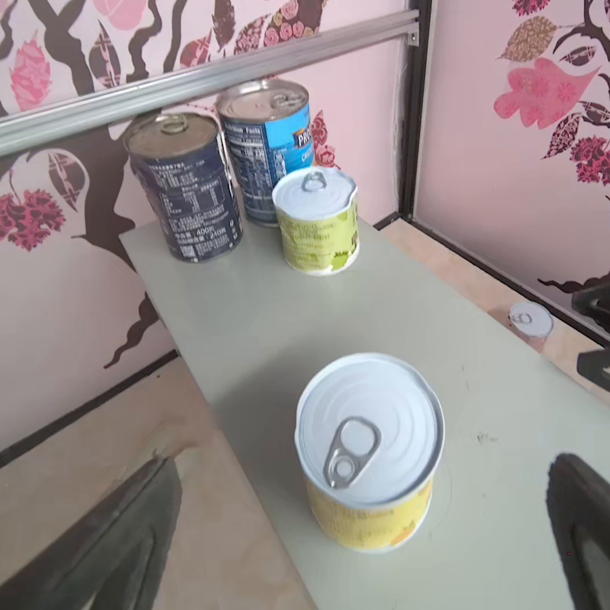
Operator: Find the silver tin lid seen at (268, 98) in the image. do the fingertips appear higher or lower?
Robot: lower
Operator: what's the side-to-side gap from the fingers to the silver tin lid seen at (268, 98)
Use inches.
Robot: left 3.2 inches
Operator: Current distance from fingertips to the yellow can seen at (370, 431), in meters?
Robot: approximately 0.103 meters
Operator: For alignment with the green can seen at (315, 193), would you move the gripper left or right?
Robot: left
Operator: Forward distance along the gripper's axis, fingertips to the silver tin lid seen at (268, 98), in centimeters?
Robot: approximately 33.3 centimeters
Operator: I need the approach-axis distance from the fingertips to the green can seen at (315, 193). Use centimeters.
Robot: approximately 26.9 centimeters
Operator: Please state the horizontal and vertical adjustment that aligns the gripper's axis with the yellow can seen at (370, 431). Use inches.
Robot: right 0.3 inches, then down 2.8 inches
